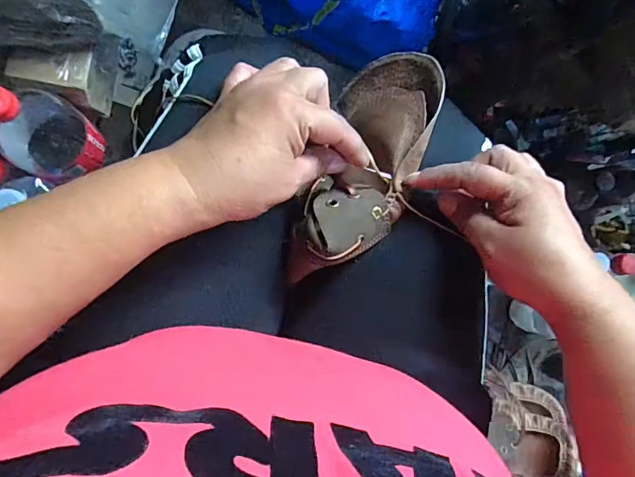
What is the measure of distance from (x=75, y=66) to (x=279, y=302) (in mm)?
388

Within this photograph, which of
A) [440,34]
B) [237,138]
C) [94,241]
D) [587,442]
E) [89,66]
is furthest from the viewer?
[440,34]

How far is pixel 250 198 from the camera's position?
25.6 centimetres

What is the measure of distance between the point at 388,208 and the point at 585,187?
54.2 centimetres

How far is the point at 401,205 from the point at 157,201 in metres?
0.171

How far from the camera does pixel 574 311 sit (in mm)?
260

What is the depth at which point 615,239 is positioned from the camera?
0.694 metres

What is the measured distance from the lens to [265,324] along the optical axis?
0.341 m

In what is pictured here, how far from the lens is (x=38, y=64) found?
50.8 centimetres

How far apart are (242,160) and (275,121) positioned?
0.099 feet

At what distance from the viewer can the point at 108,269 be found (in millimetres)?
227

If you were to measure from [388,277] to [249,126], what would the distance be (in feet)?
0.510

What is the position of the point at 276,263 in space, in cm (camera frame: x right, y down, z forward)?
(-3.1, 1.9, 34.0)

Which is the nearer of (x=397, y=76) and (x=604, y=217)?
(x=397, y=76)

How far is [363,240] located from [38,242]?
0.193 metres

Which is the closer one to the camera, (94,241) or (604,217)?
(94,241)

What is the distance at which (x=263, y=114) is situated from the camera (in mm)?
248

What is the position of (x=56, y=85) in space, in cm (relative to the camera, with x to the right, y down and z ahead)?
(-29.9, -17.6, 51.2)

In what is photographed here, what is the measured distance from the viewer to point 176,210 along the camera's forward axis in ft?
0.776

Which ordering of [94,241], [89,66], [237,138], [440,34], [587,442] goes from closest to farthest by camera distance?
[94,241] → [237,138] → [587,442] → [89,66] → [440,34]

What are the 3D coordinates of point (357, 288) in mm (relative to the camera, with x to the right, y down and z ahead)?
(30, 37, 332)

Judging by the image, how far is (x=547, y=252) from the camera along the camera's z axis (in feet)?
0.878

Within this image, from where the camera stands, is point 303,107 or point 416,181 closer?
point 303,107
